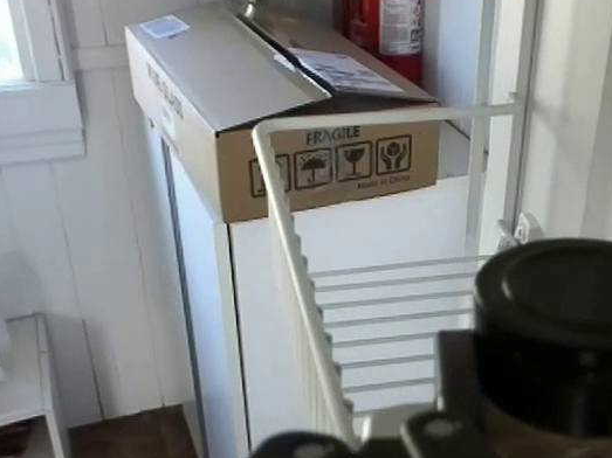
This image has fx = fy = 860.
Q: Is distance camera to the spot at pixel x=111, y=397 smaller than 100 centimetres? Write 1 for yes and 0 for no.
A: 0
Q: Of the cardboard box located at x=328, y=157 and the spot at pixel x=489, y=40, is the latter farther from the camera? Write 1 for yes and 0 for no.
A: 0
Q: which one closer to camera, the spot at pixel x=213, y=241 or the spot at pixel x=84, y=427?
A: It's the spot at pixel x=213, y=241.
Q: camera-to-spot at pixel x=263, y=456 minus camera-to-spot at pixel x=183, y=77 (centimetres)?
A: My estimate is -93.9 centimetres.
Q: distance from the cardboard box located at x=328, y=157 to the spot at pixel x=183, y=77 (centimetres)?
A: Around 21.5 centimetres.
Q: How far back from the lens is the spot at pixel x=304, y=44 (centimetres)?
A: 114.9 centimetres from the camera.
